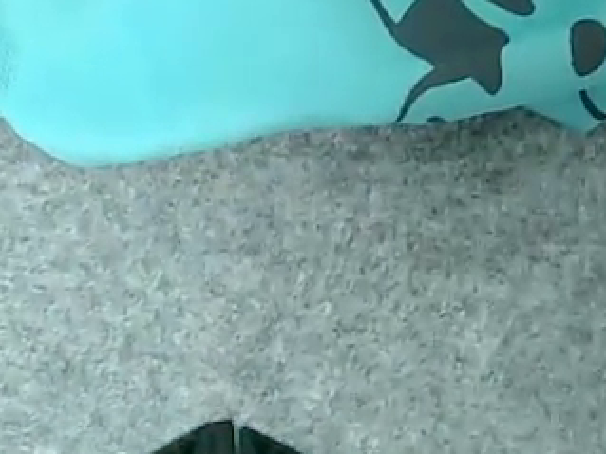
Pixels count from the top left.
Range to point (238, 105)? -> Somewhere near 17 cm.
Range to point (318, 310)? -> Somewhere near 21 cm.
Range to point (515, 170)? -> Somewhere near 21 cm.
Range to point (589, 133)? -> Somewhere near 20 cm.
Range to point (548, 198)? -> Somewhere near 21 cm.
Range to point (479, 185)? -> Somewhere near 21 cm.
